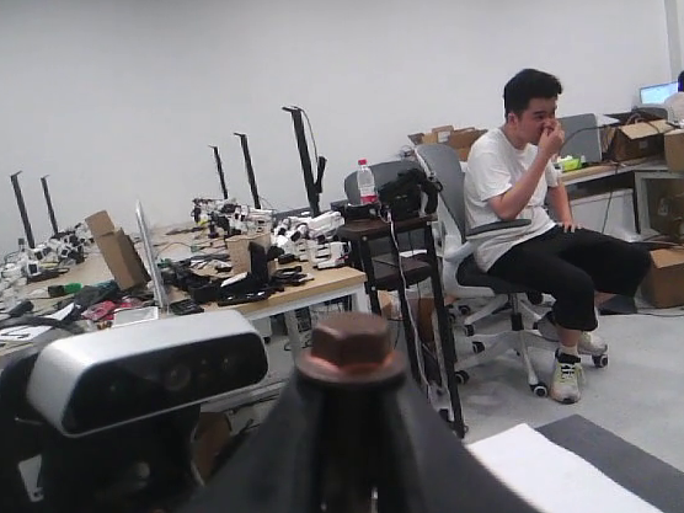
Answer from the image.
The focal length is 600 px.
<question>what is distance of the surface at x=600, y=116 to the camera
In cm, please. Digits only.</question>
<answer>350.1</answer>
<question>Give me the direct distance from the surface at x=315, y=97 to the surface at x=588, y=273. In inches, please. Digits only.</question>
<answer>110.5</answer>
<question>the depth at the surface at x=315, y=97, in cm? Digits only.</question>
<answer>450.3</answer>
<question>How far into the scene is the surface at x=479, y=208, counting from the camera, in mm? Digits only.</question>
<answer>2324</answer>
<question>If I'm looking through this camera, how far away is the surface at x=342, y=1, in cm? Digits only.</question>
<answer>449.3</answer>
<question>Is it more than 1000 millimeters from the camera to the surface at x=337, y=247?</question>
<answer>Yes.</answer>
